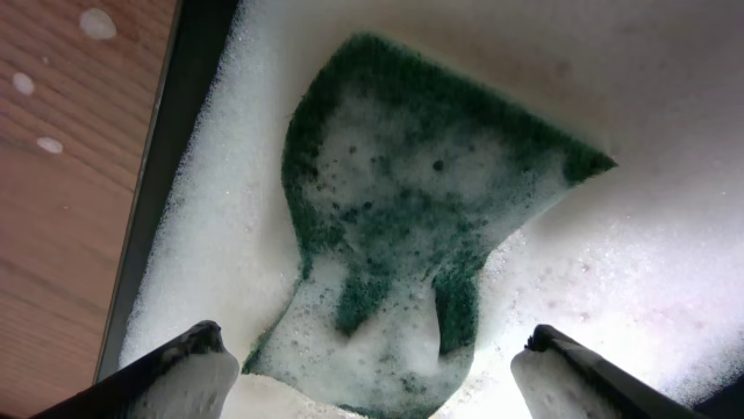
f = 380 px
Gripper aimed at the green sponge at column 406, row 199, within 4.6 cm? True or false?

true

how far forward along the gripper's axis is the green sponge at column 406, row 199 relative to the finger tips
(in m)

Estimated 0.027 m.

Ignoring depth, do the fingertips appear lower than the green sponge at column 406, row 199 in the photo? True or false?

True.

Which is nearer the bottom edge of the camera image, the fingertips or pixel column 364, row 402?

Pixel column 364, row 402 is closer to the bottom edge than the fingertips.

